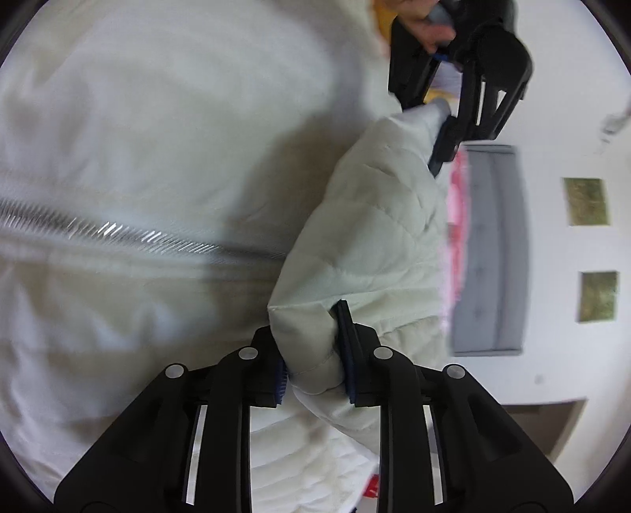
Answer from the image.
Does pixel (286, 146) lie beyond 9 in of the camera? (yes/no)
no

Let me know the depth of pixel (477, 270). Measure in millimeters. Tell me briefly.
Measured from the camera, pixel (477, 270) is 1370 mm away.

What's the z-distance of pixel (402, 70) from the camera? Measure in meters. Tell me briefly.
The distance between the lens and pixel (402, 70) is 0.149 m.

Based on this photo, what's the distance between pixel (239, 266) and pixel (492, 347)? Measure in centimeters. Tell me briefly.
Pixel (239, 266) and pixel (492, 347) are 186.3 cm apart.

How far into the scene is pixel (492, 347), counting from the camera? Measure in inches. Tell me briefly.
Pixel (492, 347) lies at roughly 50.0 in from the camera.

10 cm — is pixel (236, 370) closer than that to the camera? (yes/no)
yes

